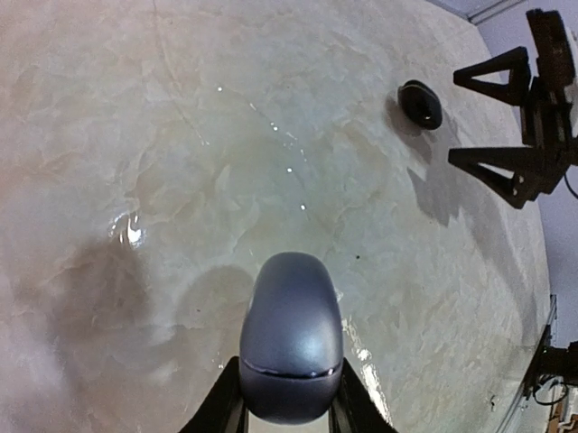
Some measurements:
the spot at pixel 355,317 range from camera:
20.9 cm
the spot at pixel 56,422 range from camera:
10.3 cm
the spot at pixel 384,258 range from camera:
23.1 cm
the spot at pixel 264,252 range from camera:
18.0 cm
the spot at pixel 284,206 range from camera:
19.1 cm
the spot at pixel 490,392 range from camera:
32.5 cm
